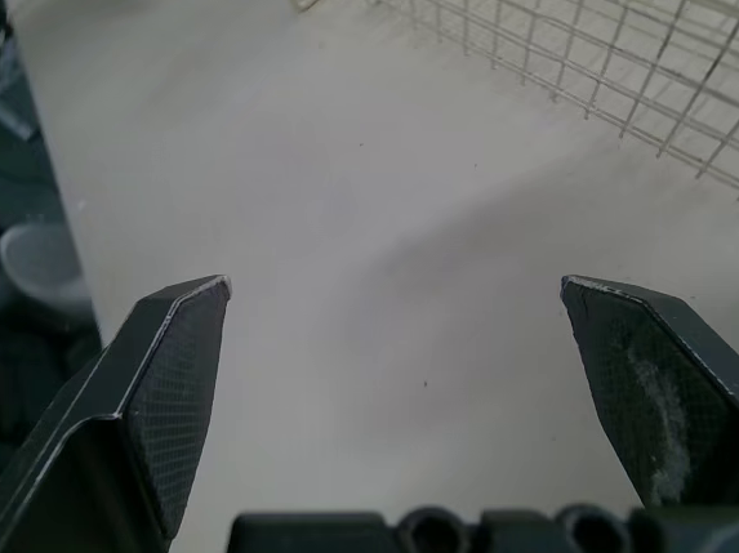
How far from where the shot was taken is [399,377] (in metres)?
0.18

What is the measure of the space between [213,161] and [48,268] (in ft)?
0.75

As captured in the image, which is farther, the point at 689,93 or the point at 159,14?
the point at 159,14

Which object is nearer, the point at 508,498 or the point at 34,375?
the point at 508,498

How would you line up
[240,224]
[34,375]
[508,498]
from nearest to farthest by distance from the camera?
[508,498], [240,224], [34,375]

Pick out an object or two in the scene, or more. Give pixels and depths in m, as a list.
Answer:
- basket [566, 43]: 0.213 m

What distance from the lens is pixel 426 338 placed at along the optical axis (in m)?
0.18

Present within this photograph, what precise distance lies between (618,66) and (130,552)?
228 mm

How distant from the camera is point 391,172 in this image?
0.695ft

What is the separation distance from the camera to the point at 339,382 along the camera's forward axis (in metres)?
0.18

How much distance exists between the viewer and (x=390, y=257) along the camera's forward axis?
198 millimetres

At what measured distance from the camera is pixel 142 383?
62mm

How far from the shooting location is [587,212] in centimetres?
18.5

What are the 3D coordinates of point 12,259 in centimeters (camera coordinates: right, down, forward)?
(-27.0, -1.3, 36.9)

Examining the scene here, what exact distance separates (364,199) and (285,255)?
4.1 centimetres

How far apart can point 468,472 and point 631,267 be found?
0.293ft

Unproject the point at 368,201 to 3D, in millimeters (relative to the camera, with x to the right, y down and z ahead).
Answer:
(-1, -31, 209)

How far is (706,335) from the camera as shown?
2.71 inches
